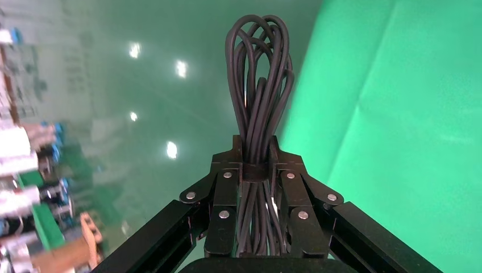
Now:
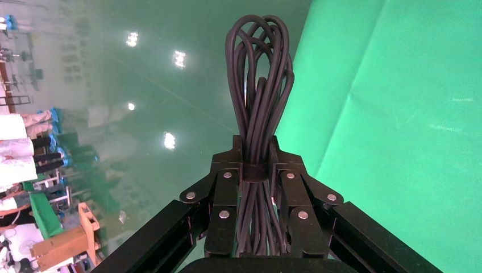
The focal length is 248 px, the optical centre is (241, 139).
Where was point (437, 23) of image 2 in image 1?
[446, 33]
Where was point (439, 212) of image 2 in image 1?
[454, 225]
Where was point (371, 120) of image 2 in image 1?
[380, 131]
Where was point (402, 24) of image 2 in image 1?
[410, 35]
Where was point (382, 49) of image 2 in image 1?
[390, 59]
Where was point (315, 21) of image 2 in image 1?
[321, 32]
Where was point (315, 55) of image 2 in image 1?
[321, 65]
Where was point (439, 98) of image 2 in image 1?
[451, 109]
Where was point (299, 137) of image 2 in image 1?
[306, 148]
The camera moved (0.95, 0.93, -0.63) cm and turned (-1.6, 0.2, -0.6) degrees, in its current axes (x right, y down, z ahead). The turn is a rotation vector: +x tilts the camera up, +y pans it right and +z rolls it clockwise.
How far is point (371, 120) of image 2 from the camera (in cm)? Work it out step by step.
In image 1: (380, 131)
Lens distortion: small
Without the rotation = (380, 131) rotated by (1.6, -0.2, 0.6) degrees = (379, 126)
Shift in x = 379 − 371 = 8 px, too small to triangulate
Estimated depth ≈ 40.2 cm
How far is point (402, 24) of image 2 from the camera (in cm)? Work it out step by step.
In image 1: (410, 35)
Lens distortion: small
Without the rotation = (410, 35) rotated by (1.6, -0.2, 0.6) degrees = (412, 29)
Shift in x = 412 − 402 = 10 px
Pixels from centre = 412 − 241 = 171 px
Depth = (focal length × move right − pixels from centre × move ahead) / shift = (248 × 0.95 − 171 × (-0.63)) / 10 = (235.6 − (-107.73)) / 10 = 343.33 / 10 = 34.3 cm
